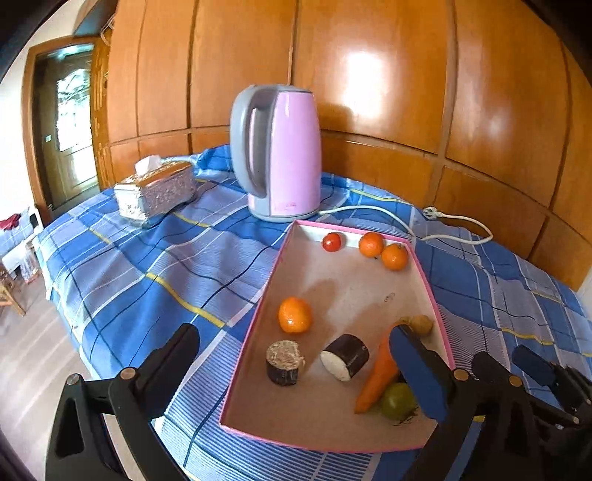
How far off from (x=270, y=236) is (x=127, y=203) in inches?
12.51

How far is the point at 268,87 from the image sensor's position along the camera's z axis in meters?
0.27

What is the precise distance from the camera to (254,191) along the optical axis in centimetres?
35.2

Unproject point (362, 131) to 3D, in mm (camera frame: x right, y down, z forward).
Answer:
(161, -298, 460)

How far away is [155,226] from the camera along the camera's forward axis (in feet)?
1.30

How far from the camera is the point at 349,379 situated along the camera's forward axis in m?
0.16

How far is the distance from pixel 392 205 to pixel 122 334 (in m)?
0.56

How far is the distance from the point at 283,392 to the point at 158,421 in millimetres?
113

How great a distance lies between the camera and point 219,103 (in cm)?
55.0

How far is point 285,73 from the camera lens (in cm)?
44.0

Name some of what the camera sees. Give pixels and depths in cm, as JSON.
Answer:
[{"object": "long orange carrot", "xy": [381, 374], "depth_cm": 15.8}, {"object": "pink-rimmed cardboard tray", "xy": [258, 319], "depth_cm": 20.4}]

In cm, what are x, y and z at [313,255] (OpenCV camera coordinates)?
(2.9, -0.4, 32.5)

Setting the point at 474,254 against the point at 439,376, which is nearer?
the point at 439,376

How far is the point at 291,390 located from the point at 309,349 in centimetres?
4.5

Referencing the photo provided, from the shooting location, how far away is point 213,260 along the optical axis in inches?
12.07

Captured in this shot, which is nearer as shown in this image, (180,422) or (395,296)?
(180,422)

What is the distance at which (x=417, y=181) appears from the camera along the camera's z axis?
46.6cm
